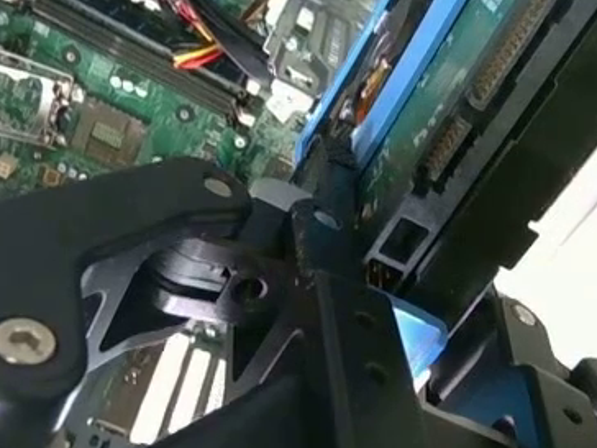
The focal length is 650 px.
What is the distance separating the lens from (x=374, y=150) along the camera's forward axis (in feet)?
0.475

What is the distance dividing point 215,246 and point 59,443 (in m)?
0.042

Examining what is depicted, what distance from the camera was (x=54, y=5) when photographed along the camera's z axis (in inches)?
15.14

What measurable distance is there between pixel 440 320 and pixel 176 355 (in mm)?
396

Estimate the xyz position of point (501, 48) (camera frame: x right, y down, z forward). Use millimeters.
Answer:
(32, -28, 103)

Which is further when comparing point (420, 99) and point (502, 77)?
point (420, 99)

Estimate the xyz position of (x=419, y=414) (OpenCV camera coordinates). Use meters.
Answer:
(0.015, 0.023, 0.077)

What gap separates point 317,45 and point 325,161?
113 millimetres

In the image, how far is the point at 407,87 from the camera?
0.136 meters

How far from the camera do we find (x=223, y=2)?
1.249 feet

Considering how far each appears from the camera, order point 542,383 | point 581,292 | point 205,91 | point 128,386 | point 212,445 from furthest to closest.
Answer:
1. point 581,292
2. point 128,386
3. point 205,91
4. point 542,383
5. point 212,445

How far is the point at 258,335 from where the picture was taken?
0.362ft

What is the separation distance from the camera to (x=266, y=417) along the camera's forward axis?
0.076 meters

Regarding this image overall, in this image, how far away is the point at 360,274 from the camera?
0.362 ft

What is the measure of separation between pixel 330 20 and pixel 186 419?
30.9 centimetres

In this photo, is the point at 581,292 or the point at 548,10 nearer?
the point at 548,10

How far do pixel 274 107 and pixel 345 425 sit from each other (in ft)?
0.881

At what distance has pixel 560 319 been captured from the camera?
19.39 inches

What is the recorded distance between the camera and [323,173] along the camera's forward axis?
0.147 metres

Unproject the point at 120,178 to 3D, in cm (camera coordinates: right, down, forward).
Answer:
(-2.7, -0.7, 10.1)

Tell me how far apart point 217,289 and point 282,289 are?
1.1cm

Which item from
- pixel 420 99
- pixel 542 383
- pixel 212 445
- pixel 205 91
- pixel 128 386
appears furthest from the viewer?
pixel 128 386

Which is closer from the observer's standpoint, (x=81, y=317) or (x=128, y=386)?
(x=81, y=317)
